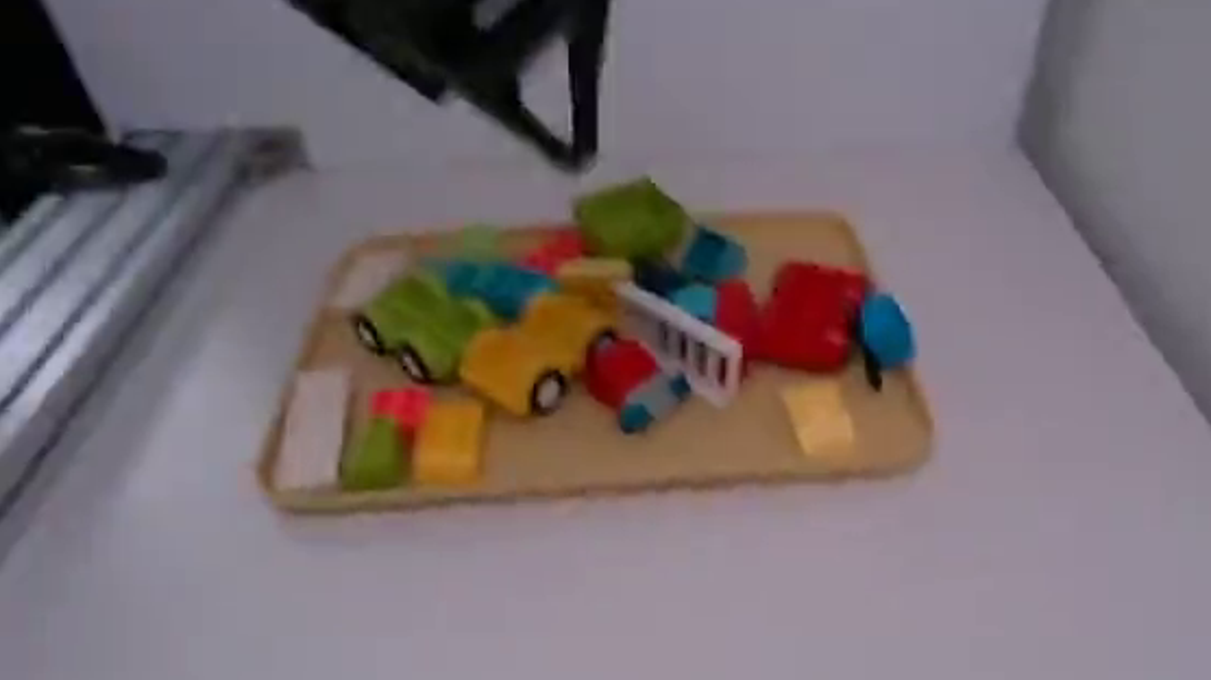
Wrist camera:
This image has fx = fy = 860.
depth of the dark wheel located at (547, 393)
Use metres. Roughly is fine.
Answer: 0.50m or so.
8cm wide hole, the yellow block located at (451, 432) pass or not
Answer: Yes.
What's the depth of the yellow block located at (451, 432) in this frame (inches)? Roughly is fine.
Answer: Its depth is about 19in.
